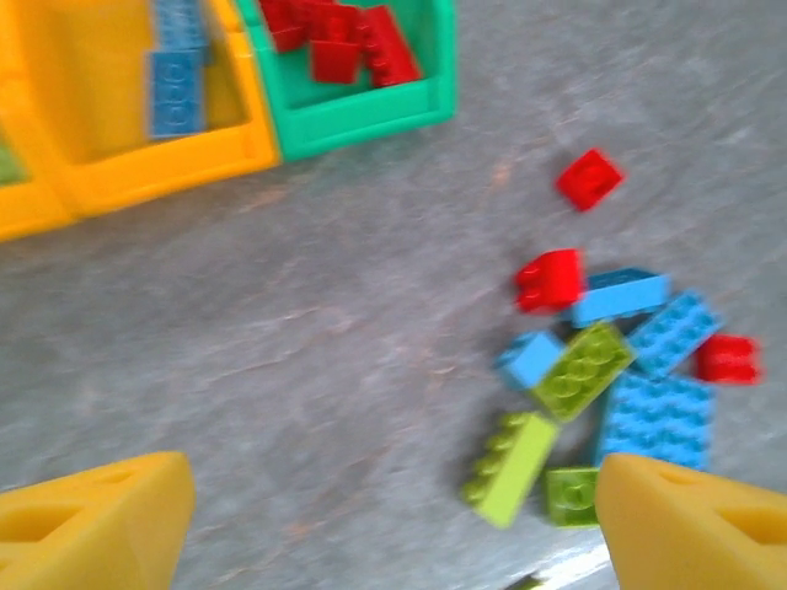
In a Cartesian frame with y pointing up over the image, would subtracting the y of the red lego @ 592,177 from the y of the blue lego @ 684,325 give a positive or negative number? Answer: negative
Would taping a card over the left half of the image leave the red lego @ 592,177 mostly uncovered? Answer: yes
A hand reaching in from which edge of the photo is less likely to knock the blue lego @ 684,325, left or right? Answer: left
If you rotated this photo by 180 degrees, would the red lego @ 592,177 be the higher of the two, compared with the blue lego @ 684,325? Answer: no
